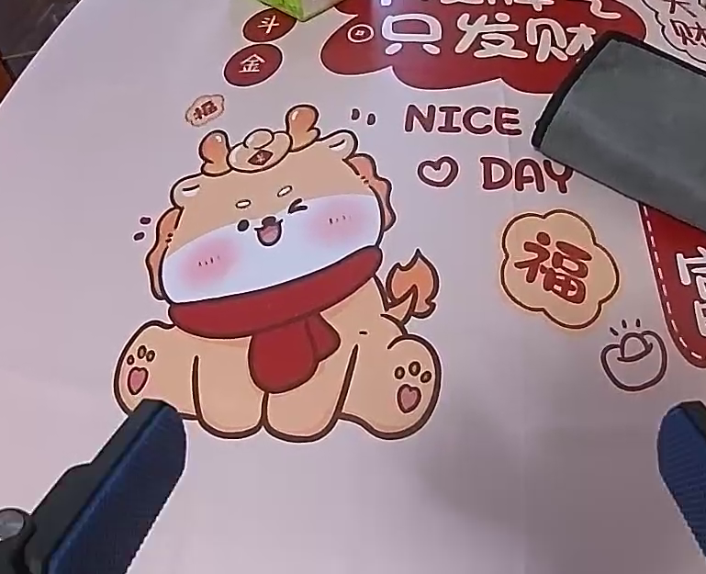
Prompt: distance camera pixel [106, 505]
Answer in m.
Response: 0.084 m

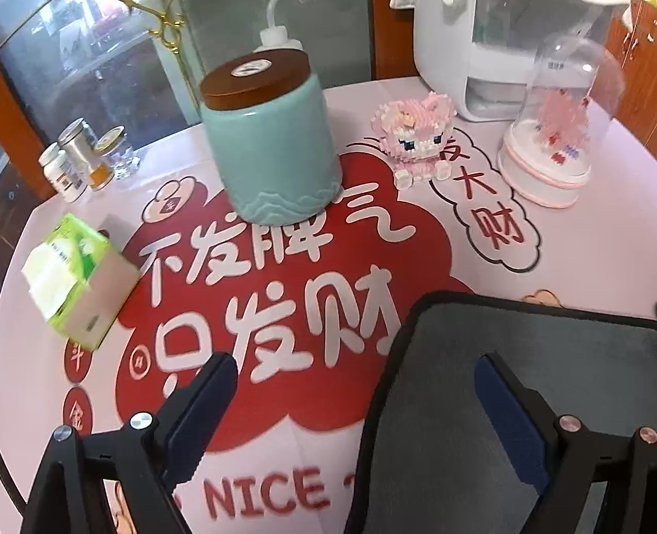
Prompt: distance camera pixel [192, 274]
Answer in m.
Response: 0.279 m

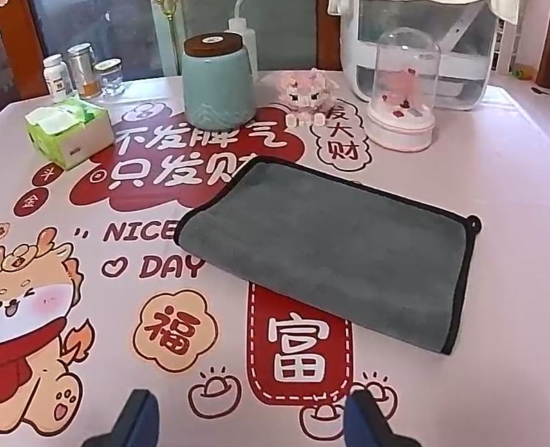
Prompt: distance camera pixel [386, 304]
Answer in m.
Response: 0.370 m

